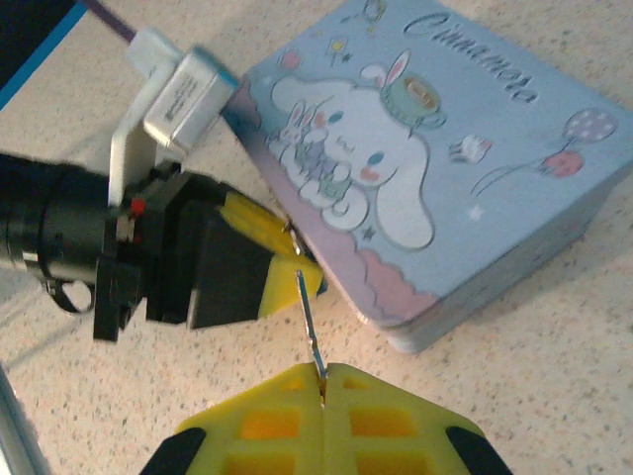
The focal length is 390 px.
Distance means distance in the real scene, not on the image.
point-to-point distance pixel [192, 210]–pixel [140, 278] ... 3.7 cm
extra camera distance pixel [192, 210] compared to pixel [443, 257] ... 2.9 cm
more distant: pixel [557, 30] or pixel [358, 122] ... pixel [557, 30]
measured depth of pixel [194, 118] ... 16.3 cm
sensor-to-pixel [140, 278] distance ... 16.1 cm
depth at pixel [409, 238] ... 15.3 cm
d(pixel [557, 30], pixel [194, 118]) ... 24.7 cm
